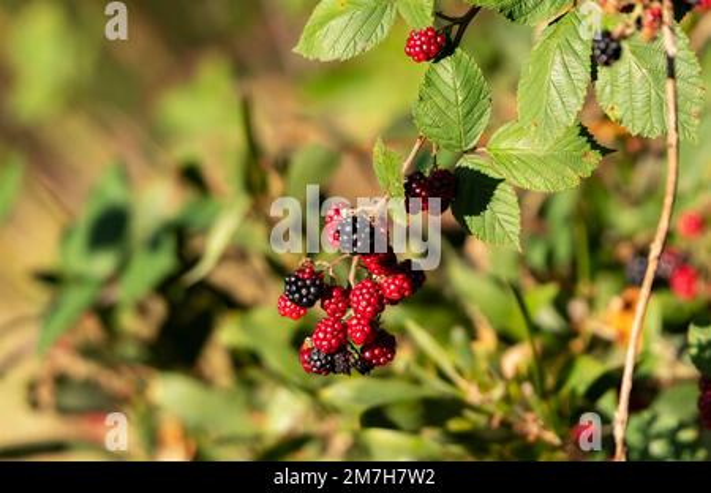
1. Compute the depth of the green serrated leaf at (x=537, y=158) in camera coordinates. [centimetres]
Roughly 48.0 cm.
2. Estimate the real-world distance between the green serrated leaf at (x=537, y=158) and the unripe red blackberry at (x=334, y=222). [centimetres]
I'd say 6.7 cm.
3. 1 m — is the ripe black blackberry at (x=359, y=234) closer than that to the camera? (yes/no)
yes
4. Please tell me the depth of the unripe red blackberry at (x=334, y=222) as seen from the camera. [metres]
Somewhere near 0.481 m.
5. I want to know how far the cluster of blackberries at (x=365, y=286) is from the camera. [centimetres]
48.0 cm or so.
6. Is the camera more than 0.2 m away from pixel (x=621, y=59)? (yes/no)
yes
